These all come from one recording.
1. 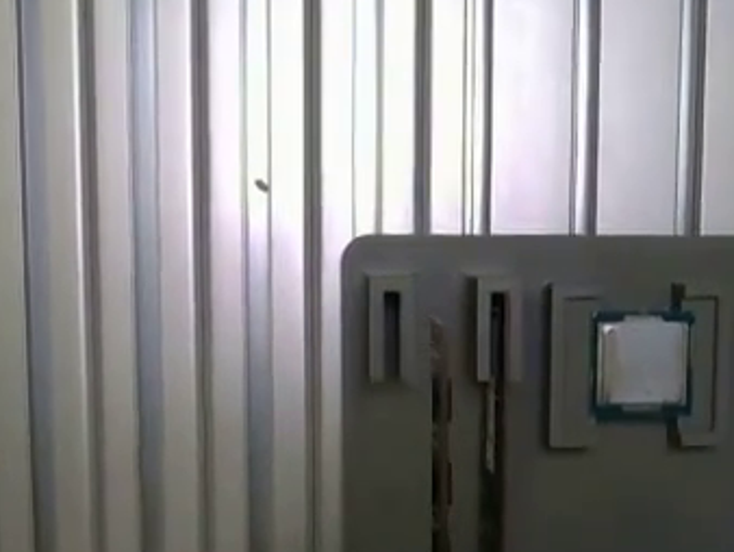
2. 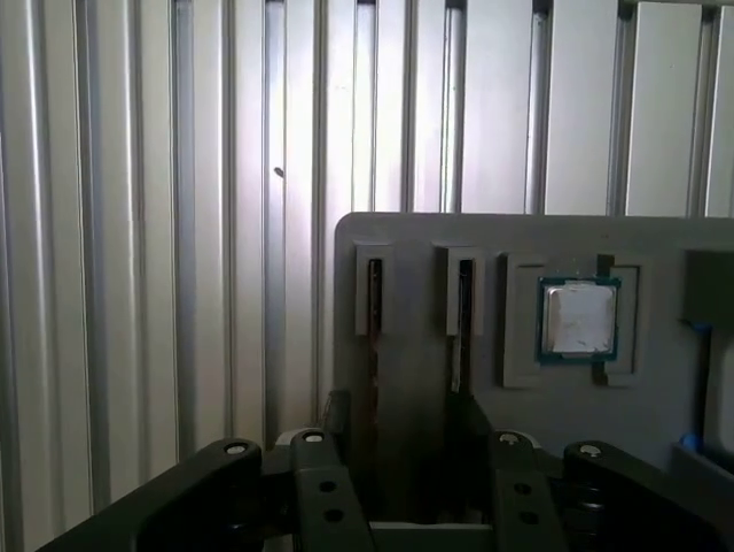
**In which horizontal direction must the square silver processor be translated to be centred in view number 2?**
left

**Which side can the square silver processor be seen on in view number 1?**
right

